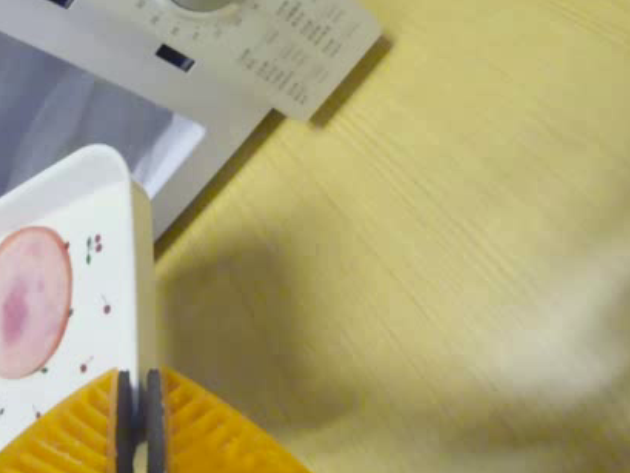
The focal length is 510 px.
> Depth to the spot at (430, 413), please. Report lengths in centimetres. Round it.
22
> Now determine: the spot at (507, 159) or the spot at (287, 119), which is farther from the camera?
spot at (287, 119)
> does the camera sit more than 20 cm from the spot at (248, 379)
Yes
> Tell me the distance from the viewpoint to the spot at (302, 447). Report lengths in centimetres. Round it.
25
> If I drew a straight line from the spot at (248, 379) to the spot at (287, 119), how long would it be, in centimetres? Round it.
19
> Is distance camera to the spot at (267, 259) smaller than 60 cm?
Yes
